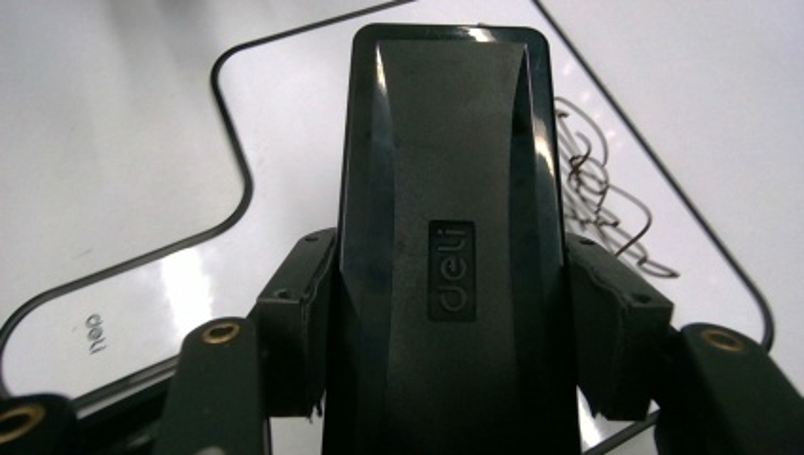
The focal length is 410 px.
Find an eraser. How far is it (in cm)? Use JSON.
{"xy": [446, 236], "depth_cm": 7.6}
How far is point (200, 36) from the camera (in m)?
0.191
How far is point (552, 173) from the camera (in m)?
0.079
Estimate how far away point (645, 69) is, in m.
0.200
